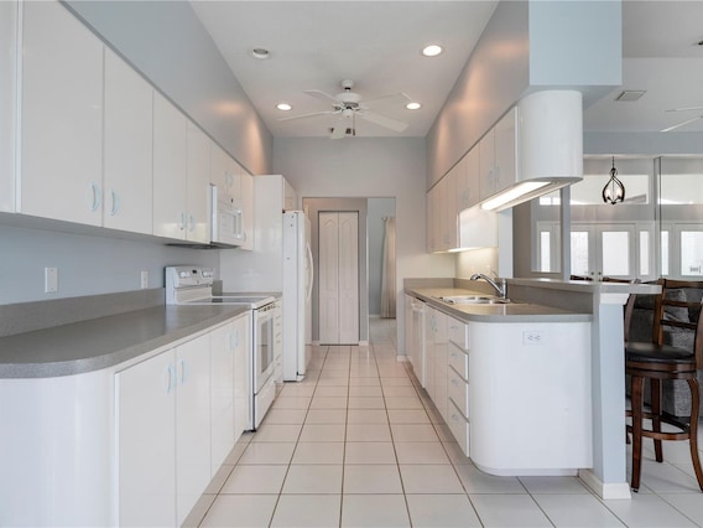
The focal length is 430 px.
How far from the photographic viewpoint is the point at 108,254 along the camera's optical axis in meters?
2.24

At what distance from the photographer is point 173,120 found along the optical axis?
2.42 m

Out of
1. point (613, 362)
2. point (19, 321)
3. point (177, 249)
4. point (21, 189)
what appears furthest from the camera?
point (177, 249)

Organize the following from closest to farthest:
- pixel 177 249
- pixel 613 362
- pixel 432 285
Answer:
pixel 613 362 < pixel 177 249 < pixel 432 285

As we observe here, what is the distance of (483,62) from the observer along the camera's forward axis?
3107mm

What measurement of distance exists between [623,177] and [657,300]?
14.8ft

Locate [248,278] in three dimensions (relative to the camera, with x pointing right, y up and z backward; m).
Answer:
(-1.05, -0.14, -4.34)

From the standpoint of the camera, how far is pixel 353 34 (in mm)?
3187

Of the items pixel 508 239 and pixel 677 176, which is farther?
pixel 677 176

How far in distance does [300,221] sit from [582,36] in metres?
2.93

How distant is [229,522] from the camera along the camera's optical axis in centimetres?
197

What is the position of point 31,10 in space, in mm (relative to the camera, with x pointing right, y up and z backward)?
(-994, 787, -1333)

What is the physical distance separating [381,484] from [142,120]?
87.3 inches

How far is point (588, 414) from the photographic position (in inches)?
88.2

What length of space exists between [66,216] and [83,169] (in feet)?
0.67

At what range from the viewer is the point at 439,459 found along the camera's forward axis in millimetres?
2617

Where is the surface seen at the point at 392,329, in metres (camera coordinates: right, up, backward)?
(0.81, -1.27, -8.38)

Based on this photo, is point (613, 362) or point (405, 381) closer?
point (613, 362)

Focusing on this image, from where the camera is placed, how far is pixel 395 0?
279 cm

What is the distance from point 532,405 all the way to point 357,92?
10.7ft

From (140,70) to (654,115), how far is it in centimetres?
565

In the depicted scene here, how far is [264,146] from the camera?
16.5 feet

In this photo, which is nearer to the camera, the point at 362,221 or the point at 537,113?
the point at 537,113
